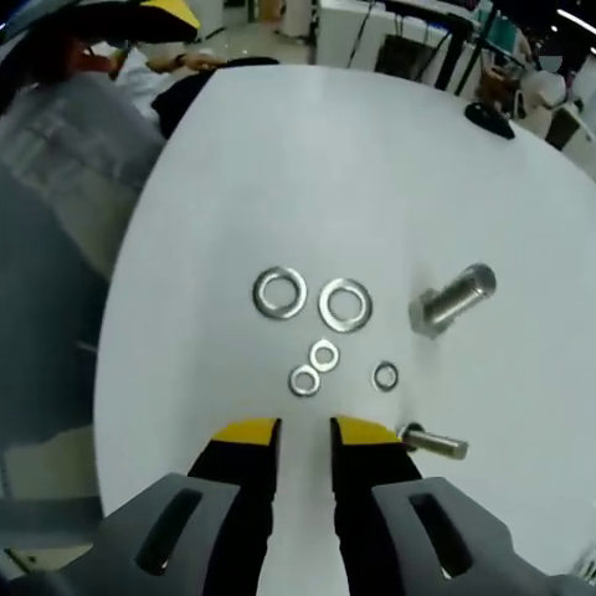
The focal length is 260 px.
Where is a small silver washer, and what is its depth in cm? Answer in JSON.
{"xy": [324, 344], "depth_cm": 15.6}
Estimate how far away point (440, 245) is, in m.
0.18
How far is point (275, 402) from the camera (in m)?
0.14
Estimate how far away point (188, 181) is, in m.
0.20
